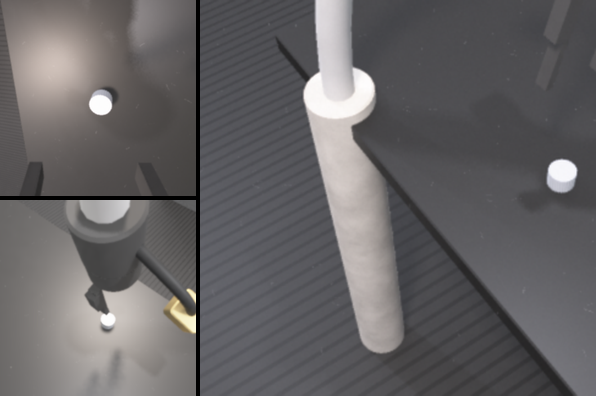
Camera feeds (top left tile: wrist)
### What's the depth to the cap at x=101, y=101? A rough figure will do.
24 centimetres from the camera.

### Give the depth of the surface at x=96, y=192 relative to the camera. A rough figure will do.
Maybe 36 centimetres.

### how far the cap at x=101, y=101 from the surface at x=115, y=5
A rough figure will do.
Around 13 centimetres.

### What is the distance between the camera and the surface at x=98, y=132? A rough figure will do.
It's about 29 centimetres away.

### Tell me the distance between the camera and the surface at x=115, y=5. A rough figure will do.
21 centimetres, roughly.

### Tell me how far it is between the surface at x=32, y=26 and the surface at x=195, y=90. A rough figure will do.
I get 24 centimetres.

